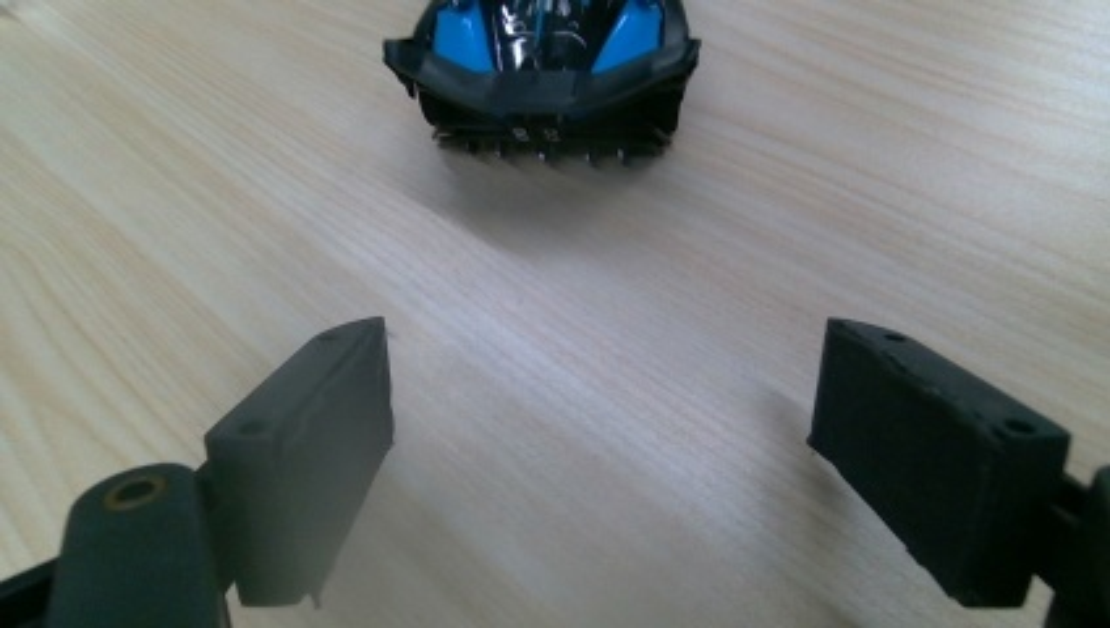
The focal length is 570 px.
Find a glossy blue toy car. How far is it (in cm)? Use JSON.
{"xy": [545, 77], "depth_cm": 11.8}
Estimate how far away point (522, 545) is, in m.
0.11
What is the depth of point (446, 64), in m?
0.12
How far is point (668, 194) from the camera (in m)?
0.14
